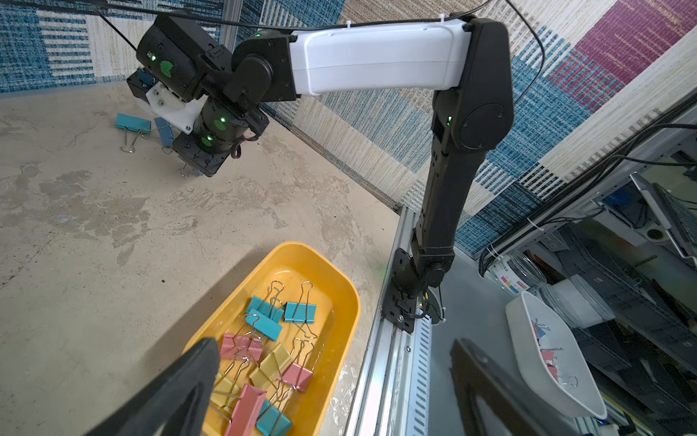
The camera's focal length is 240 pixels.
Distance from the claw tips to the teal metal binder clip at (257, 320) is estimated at 25.1 cm.
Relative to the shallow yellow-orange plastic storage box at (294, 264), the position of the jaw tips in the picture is lower.
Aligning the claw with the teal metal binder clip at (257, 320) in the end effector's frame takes 10.1 cm left and 16.8 cm down.
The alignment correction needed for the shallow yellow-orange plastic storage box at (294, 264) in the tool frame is 7.5 cm left and 18.3 cm down.
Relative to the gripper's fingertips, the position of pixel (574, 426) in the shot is lower.
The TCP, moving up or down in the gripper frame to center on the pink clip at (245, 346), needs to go 20.3 cm down.
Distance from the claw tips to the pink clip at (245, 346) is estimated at 27.8 cm.
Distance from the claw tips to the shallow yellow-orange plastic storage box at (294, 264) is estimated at 34.4 cm.
